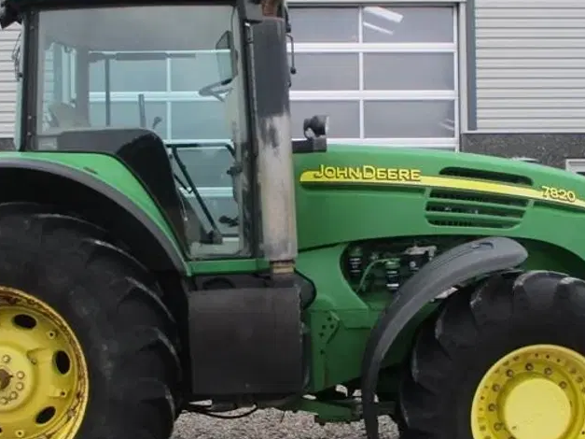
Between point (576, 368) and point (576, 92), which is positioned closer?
point (576, 368)

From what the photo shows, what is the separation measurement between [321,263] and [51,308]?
1.21 m

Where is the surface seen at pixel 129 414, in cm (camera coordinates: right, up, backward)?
(-64, -76, -401)

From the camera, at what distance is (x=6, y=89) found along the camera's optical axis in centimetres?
1073

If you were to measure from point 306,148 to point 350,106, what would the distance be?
6175 mm

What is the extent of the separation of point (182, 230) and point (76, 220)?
46cm

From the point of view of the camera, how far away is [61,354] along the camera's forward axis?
4255 millimetres

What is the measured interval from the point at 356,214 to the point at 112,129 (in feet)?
3.76

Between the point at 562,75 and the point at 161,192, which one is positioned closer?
the point at 161,192

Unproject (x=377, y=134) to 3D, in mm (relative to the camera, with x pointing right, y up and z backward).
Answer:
(893, 888, -10706)

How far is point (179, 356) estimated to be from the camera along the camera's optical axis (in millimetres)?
4274

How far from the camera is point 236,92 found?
4.34 meters

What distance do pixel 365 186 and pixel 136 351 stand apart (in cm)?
131

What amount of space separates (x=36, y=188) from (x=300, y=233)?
1.16 m

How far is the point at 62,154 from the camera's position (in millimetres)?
4350

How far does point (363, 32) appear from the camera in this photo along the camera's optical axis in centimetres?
1076

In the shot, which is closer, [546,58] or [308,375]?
[308,375]

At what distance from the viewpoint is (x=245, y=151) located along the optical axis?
4.33 m

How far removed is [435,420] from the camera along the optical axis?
4.08m

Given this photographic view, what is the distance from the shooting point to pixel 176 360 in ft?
13.4

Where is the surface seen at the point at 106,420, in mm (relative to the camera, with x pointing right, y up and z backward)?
(-723, -783, -4008)
